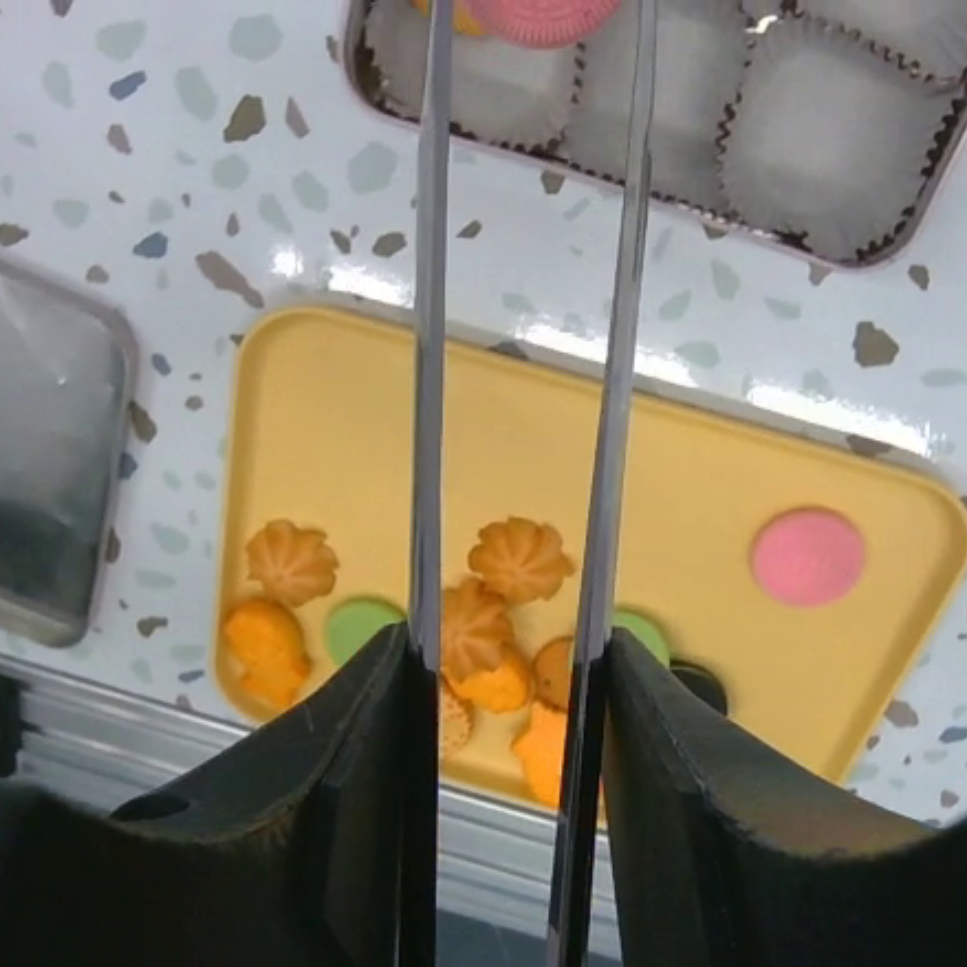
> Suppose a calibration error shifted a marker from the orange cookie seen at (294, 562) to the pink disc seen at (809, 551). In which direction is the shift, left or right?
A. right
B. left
A
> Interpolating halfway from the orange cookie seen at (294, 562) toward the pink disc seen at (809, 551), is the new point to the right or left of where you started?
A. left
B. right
B
